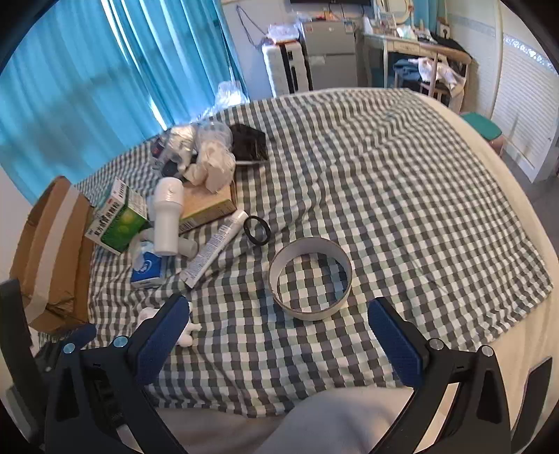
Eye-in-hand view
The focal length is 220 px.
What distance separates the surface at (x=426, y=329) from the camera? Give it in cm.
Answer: 17.5 cm
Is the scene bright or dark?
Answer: Bright
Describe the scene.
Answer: A black-and-white patterned cloth covers a bed-like surface, with a round white-rimmed item near the middle and a cluster of small objects to the left, including a white bottle, a green box and an open cardboard box. Black gripper fingers reach in from the bottom of the view. Blue curtains and some furniture are in the background.
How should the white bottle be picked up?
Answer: Grip it gently around its sides and lift it straight up, taking care not to knock the items around it.
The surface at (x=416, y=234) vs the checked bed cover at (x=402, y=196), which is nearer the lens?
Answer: the surface at (x=416, y=234)
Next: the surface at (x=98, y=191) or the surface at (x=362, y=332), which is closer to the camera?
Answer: the surface at (x=362, y=332)
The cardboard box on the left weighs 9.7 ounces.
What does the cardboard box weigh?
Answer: 9.7 ounces
